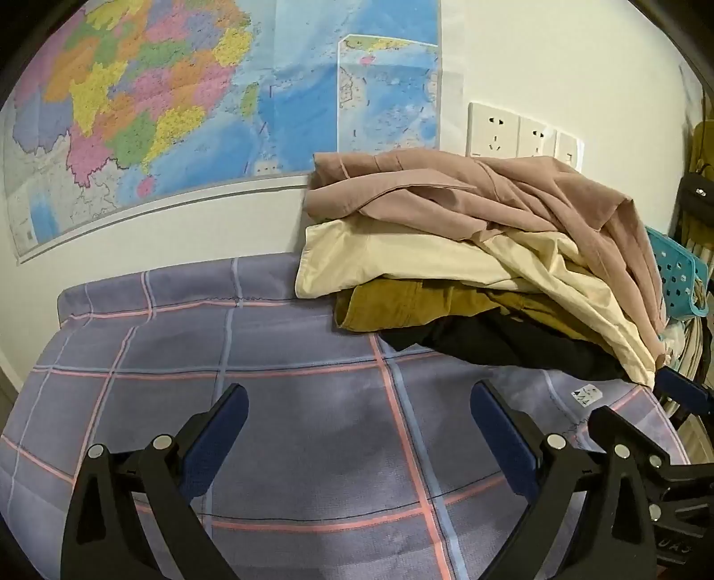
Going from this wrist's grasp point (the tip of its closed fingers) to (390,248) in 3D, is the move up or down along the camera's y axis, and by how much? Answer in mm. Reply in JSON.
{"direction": "up", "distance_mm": 83}

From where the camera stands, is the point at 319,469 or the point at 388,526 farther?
the point at 319,469

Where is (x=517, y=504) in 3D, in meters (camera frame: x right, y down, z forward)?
(0.129, 0.165, 0.145)

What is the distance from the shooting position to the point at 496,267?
24.9cm

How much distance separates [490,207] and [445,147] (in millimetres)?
160

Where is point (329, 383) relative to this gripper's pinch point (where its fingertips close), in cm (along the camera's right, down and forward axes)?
(-2.9, 4.5, 12.7)

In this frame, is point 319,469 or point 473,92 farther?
point 473,92

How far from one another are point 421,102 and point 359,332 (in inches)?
12.53

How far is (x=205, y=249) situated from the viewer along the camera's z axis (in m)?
0.373

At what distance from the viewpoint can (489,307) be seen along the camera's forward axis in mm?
261

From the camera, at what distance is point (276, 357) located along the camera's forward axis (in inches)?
11.12

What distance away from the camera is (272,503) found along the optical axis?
15.7 cm

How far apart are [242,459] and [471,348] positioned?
249 millimetres

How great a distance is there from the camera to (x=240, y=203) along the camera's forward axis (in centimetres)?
34.7

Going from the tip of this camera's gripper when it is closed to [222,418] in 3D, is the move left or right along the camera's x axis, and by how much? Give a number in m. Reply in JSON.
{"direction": "left", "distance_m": 0.049}

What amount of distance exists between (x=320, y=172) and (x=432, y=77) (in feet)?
0.697

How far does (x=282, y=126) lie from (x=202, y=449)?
363mm

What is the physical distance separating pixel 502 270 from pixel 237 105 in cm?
38.3

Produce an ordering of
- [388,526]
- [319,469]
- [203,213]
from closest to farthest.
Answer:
[388,526]
[319,469]
[203,213]

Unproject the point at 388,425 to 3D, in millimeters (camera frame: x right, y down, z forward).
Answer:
(26, 108, 219)

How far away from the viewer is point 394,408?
9.18 inches

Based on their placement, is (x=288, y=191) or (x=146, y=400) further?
(x=288, y=191)

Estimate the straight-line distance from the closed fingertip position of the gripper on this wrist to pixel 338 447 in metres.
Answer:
0.114

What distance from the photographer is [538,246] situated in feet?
0.795

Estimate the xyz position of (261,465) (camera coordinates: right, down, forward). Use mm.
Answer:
(-79, 134, 184)

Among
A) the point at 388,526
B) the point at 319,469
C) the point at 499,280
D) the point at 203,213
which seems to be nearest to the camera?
the point at 388,526

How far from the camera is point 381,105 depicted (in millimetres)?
291
